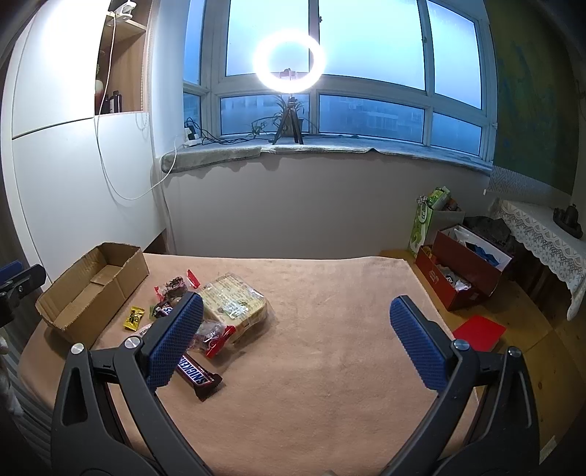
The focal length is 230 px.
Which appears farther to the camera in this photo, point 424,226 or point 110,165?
point 424,226

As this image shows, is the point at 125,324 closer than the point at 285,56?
Yes

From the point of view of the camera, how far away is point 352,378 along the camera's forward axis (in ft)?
0.779

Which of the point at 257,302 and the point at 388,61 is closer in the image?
the point at 257,302

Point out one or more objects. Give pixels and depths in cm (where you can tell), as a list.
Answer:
- red sheet (479,331)
- red box (464,271): 62.7 cm
- green bag (426,220): 81.2 cm
- yellow candy (134,318): 29.4 cm
- tan-covered table (329,348): 28.4 cm
- tripod (292,110): 77.8 cm

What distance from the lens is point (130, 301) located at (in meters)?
0.334

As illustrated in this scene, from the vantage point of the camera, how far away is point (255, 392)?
0.221 meters

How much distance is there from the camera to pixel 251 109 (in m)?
1.366

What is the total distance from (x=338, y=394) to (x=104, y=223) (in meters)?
0.741

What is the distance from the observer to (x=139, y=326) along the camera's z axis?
290mm

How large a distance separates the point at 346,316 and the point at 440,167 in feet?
2.658

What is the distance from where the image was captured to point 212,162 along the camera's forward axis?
31.01 inches

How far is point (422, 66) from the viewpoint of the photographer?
1180 mm

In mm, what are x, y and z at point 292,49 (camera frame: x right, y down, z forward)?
(-16, -1249, 1166)

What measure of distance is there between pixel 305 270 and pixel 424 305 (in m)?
0.241

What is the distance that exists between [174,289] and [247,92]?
1.418 m

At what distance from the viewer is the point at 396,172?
807 mm

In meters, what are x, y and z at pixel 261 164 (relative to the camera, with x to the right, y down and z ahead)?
(-0.123, -0.248, 0.799)
